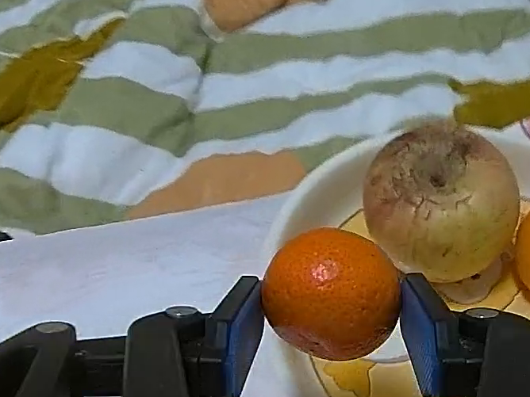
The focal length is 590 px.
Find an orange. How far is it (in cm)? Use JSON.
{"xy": [328, 288], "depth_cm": 13.2}
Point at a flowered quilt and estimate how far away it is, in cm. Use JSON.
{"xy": [24, 66], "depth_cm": 64.7}
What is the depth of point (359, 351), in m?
0.14
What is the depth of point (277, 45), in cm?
74.8
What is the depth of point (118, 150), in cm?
54.8
